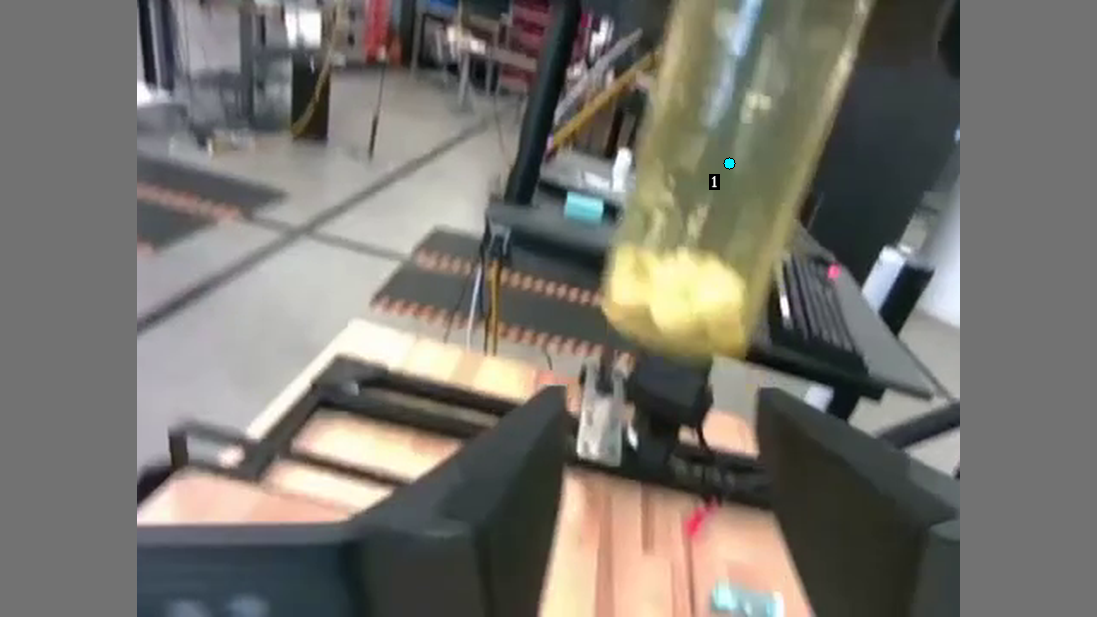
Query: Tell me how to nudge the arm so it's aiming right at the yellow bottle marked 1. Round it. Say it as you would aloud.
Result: One centimetre right, then five centimetres up
